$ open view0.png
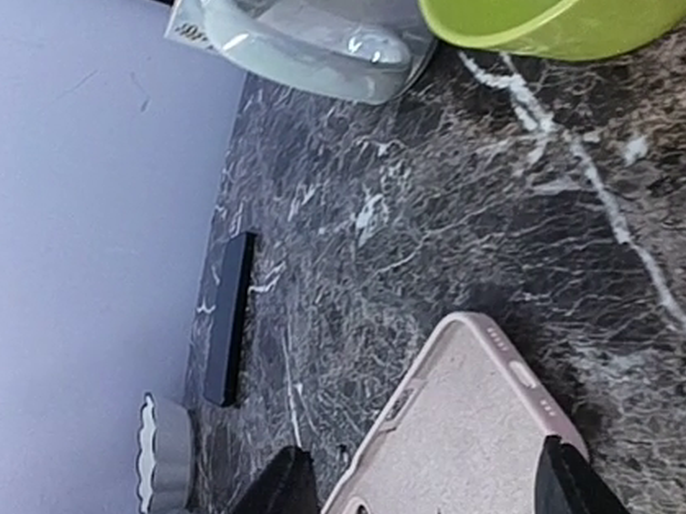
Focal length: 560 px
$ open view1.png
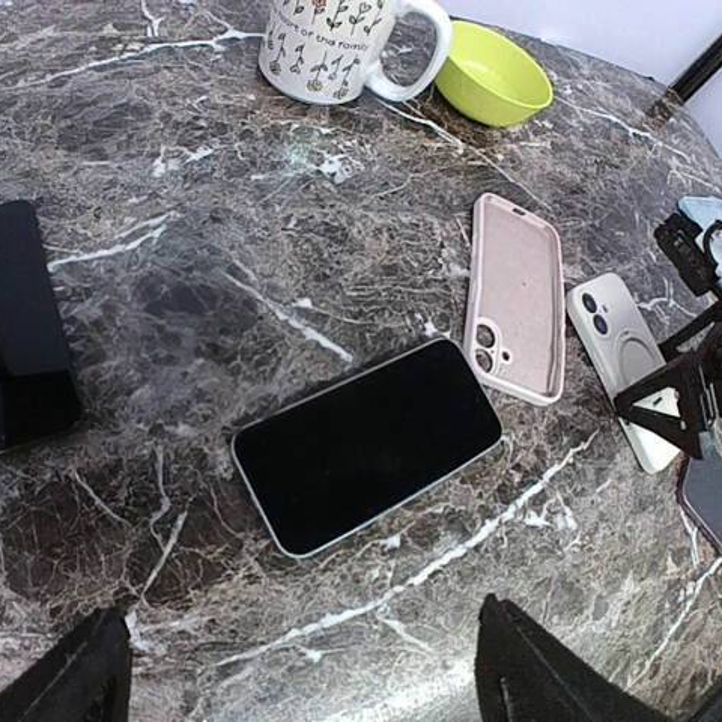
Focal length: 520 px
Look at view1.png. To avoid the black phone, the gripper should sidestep right.
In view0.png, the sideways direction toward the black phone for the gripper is left.
